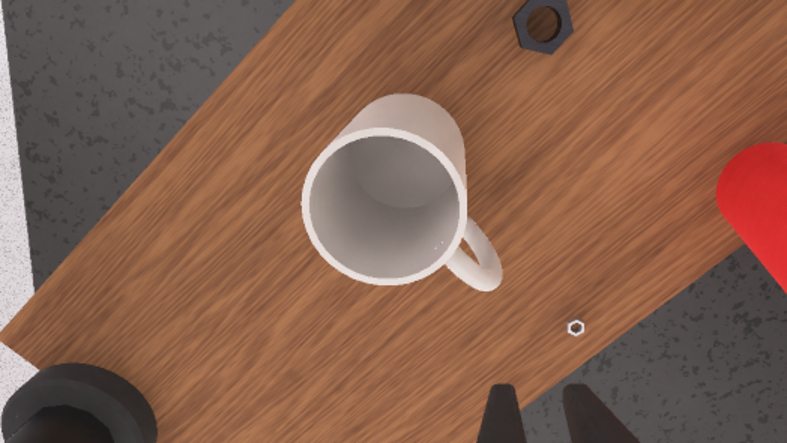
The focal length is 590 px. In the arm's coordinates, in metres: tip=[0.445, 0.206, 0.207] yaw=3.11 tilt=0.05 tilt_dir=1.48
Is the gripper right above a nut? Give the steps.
Nut: pixel (560, 30)
Going straight down, the gripper lands at: (497, 198)
Error right in the image: about 0.029 m
Error up in the image: about 0.088 m
Image right, in the arm's axes = (cos(yaw), sin(yaw)) = (cos(3.11), sin(3.11)) = (-1.000, 0.032)
Image up, in the arm's axes = (-sin(yaw), cos(yaw)) = (-0.032, -1.000)
Move = error right * image right + error up * image up = 0.029 * (-1.000, 0.032) + 0.088 * (-0.032, -1.000) = (-0.032, -0.087) m
Goal = tip + move = (0.445, 0.206) + (-0.032, -0.087) = (0.413, 0.119) m
Length of the move = sqrt((-0.032)^2 + (-0.087)^2) = 0.093 m
Lined up (within 0.02 m)? 0.093 >= 0.02, so no
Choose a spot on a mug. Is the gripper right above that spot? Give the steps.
Mug: pixel (397, 198)
Going straight down, the gripper lands at: (497, 198)
Error right in the image: about -0.055 m
Error up in the image: about 0.001 m
Image right, in the arm's axes = (cos(yaw), sin(yaw)) = (cos(3.11), sin(3.11)) = (-1.000, 0.032)
Image up, in the arm's axes = (-sin(yaw), cos(yaw)) = (-0.032, -1.000)
Move = error right * image right + error up * image up = -0.055 * (-1.000, 0.032) + 0.001 * (-0.032, -1.000) = (0.055, -0.003) m
Goal = tip + move = (0.445, 0.206) + (0.055, -0.003) = (0.500, 0.203) m
Length of the move = sqrt(0.055^2 + (-0.003)^2) = 0.055 m
Lined up (within 0.02 m)? 0.055 >= 0.02, so no
